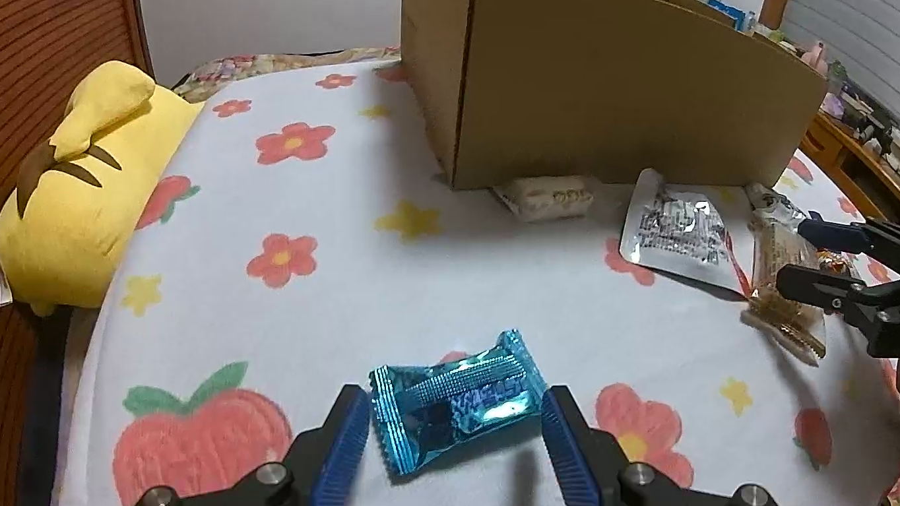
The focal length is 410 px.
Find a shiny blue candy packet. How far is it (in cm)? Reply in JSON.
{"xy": [457, 410], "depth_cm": 12.7}
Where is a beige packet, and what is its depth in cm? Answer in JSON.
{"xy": [549, 196], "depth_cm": 20.3}
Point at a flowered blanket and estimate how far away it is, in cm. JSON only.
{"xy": [328, 275], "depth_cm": 17.4}
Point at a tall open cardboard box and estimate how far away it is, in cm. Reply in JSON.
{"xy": [592, 70], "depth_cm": 16.9}
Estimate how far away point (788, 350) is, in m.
0.169
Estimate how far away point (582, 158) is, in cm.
21.6
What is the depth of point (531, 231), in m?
0.204
